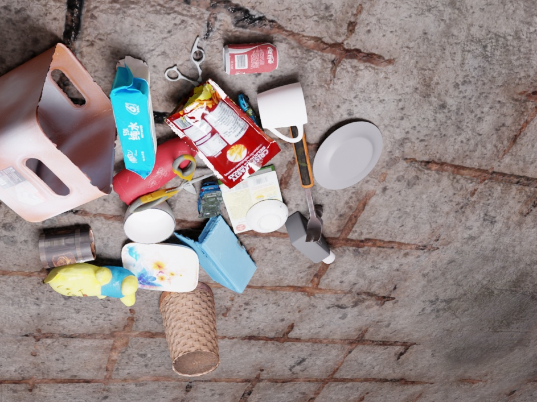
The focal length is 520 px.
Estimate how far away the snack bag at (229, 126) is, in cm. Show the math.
Opposite edges: (184, 98), (257, 170)
Actual size ~ 19.9 cm
Size in pixels = sqrt((257 - 184)**2 + (170 - 98)**2) = 103 px
Distance = focal length * actual size / size in pixels = 520 * 19.9 / 103 = 100.5 cm
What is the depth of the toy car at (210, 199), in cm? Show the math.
Opposite edges: (210, 181), (210, 217)
Actual size ~ 8.3 cm
Size in pixels = 217 - 181 = 36 px
Distance = focal length * actual size / size in pixels = 520 * 8.3 / 36 = 119.9 cm
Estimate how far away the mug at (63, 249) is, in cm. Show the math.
Opposite edges: (38, 250), (94, 241)
Actual size ~ 13.1 cm
Size in pixels = sqrt((94 - 38)**2 + (250 - 241)**2) = 57 px
Distance = focal length * actual size / size in pixels = 520 * 13.1 / 57 = 119.5 cm
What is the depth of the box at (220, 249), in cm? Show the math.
Opposite edges: (174, 232), (243, 290)
Actual size ~ 22.7 cm
Size in pixels = sqrt((243 - 174)**2 + (290 - 232)**2) = 90 px
Distance = focal length * actual size / size in pixels = 520 * 22.7 / 90 = 131.2 cm
